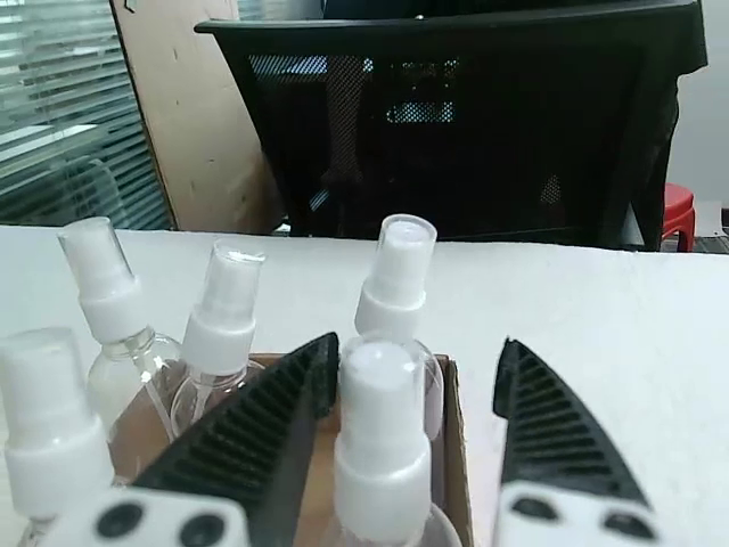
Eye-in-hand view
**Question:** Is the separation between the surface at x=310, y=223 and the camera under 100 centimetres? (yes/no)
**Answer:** yes

